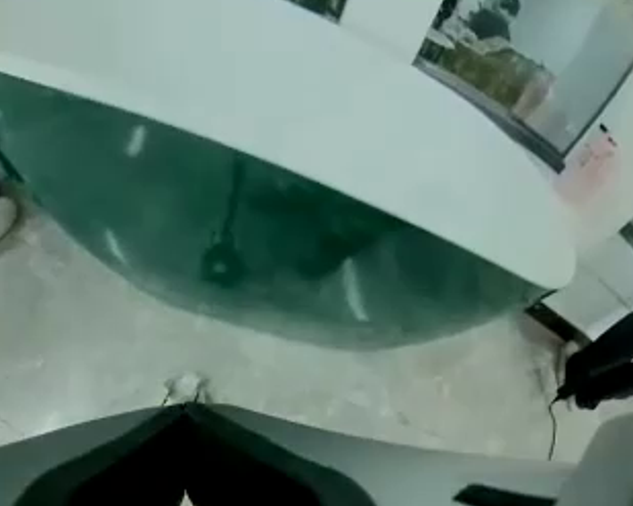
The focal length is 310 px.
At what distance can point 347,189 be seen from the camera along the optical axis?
11.60 inches

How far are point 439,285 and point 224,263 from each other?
0.286 metres

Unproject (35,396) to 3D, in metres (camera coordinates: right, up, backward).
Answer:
(-0.568, -0.329, -0.441)

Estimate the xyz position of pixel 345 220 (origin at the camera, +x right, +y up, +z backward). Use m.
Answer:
(0.029, 0.032, -0.323)

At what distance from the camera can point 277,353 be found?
2.520 ft

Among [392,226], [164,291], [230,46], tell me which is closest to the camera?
[392,226]

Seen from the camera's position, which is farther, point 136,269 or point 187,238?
point 136,269

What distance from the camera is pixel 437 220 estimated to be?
0.340 m

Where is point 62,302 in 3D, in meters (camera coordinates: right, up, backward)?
(-0.594, -0.127, -0.566)

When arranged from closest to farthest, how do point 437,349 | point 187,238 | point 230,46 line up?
point 187,238
point 230,46
point 437,349

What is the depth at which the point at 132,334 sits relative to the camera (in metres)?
0.618

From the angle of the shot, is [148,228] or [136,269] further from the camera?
[136,269]

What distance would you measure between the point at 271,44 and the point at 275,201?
2.005 feet

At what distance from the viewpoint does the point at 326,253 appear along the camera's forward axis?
37.7 cm

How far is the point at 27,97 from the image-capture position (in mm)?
181

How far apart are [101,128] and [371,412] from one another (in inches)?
33.82

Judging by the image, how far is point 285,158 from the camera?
0.884 feet

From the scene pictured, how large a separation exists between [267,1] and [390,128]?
433 mm

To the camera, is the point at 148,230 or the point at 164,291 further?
the point at 164,291

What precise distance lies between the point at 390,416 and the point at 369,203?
0.722 metres

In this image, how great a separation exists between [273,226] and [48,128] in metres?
0.265

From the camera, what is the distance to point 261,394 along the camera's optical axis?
2.288 feet

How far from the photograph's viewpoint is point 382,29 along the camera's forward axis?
0.726 m
